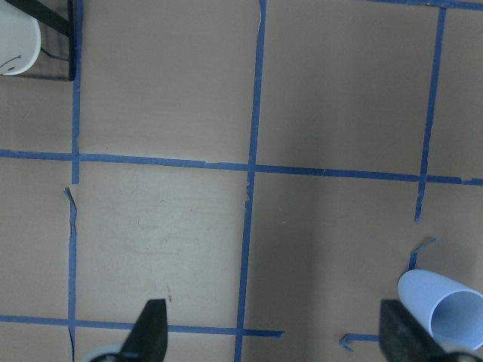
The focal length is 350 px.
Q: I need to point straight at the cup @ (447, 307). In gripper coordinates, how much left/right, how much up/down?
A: right 26.0 centimeters; down 14.2 centimeters
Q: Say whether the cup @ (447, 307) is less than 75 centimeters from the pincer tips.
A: yes
